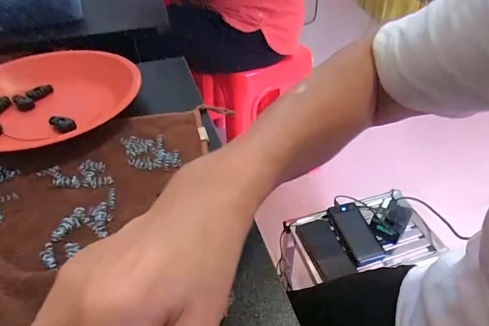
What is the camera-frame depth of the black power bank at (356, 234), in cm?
82.2
